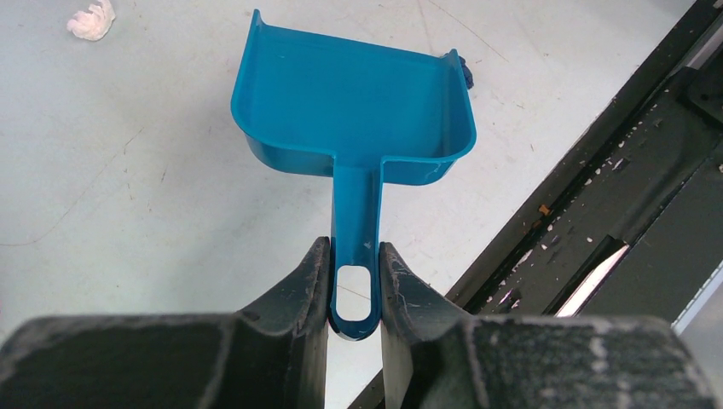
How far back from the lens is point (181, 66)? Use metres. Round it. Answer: 0.36 m
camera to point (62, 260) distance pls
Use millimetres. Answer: 327 mm
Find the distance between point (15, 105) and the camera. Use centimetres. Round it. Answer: 36 cm
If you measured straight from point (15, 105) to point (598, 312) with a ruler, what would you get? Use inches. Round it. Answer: 22 in
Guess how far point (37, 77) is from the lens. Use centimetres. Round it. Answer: 36 cm
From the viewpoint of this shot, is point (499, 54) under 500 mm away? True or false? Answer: true
